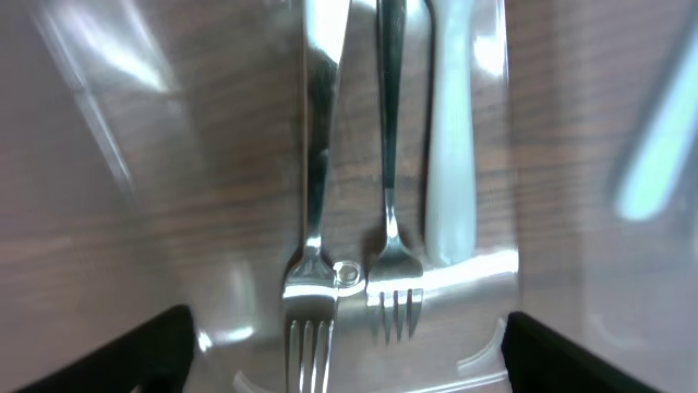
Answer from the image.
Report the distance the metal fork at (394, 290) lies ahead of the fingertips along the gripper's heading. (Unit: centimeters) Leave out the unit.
6.2
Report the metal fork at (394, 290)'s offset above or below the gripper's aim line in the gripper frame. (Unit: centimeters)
down 4.3
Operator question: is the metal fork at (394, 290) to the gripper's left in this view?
No.
